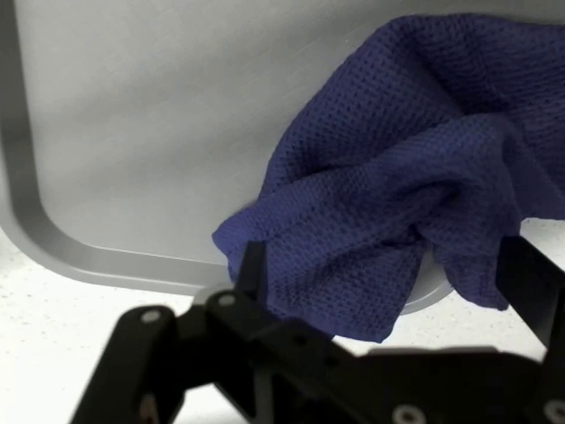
larger camera distance the purple cloth at column 391, row 177 or the spot at column 43, row 397	spot at column 43, row 397
larger camera distance the spot at column 463, row 277 or the spot at column 76, row 288	spot at column 76, row 288
larger camera distance the spot at column 557, row 249 or the spot at column 206, row 71	spot at column 557, row 249
larger camera distance the spot at column 349, row 361 or the spot at column 336, row 152	spot at column 336, row 152
distance between the purple cloth at column 391, row 177 and the spot at column 463, row 277 (inches)	3.0
